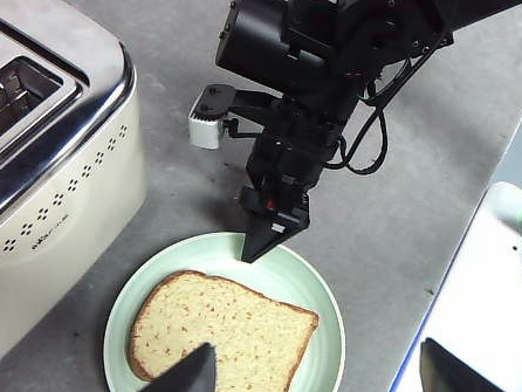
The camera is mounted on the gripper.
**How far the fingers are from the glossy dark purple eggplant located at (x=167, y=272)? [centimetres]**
not found

